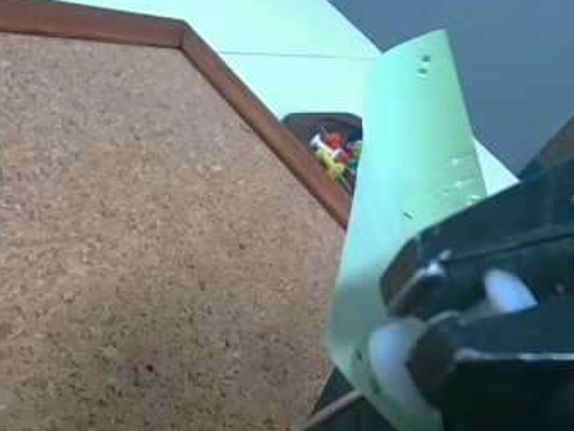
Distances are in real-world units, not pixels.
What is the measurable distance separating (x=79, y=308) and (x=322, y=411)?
0.093m

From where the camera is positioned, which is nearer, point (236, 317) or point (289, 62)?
point (236, 317)

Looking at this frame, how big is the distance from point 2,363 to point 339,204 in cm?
14.5

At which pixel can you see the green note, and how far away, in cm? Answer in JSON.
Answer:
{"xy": [404, 209], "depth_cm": 7.1}

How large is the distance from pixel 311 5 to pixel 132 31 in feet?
0.870

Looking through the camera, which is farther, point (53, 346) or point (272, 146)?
point (272, 146)

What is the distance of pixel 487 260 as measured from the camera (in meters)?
0.049

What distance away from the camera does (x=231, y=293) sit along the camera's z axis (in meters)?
0.180

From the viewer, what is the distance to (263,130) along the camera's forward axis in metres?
0.261

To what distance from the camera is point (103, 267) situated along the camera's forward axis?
0.528 ft

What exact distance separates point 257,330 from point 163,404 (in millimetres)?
39

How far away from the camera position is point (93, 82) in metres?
0.220

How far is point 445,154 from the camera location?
0.077 meters

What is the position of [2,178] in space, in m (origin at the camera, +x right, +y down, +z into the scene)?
(-0.066, -0.008, 0.165)

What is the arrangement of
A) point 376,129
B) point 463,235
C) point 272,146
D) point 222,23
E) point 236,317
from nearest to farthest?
point 463,235, point 376,129, point 236,317, point 272,146, point 222,23

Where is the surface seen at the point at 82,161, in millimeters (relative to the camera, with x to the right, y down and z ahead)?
(-54, -14, 187)

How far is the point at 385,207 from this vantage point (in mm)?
71

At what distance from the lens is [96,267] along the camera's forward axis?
16.0cm
